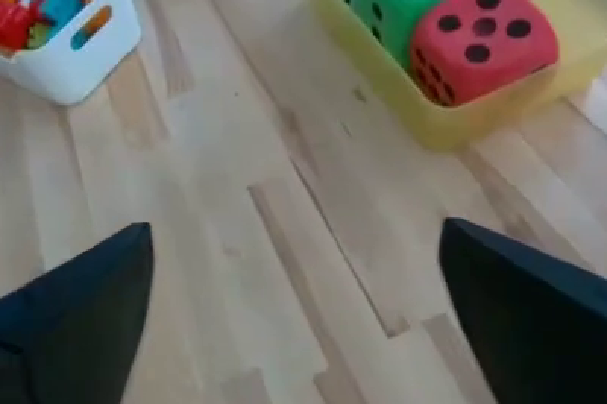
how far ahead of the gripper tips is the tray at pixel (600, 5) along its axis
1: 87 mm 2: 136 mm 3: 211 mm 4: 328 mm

4: 328 mm

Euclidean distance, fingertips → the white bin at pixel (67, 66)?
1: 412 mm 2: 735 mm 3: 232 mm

1: 412 mm

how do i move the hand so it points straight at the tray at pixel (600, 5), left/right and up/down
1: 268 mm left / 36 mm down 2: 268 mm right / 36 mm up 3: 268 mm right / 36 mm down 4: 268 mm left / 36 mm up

2: 268 mm right / 36 mm up

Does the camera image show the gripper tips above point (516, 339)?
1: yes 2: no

1: yes

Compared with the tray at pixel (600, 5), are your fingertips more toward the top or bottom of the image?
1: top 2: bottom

2: bottom

